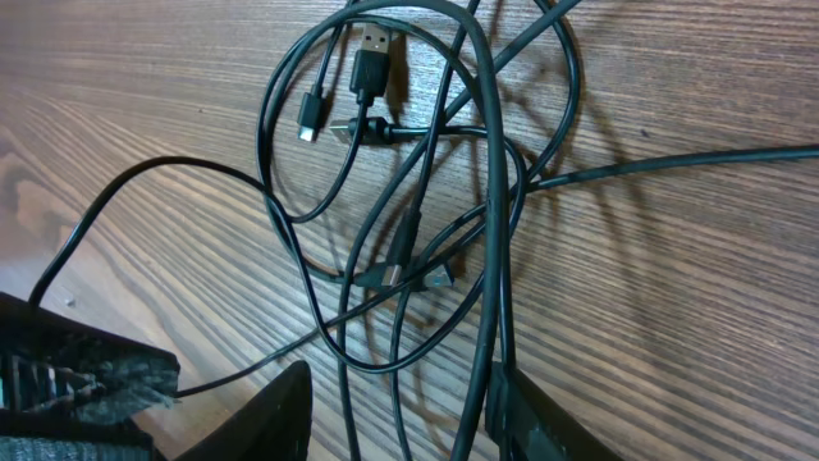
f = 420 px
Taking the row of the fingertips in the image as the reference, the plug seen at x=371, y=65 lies above it.
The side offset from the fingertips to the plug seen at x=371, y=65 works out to 1.4 cm to the left.
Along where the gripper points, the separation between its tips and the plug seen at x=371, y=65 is 11.1 cm.
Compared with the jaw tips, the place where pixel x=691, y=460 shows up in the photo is lower.
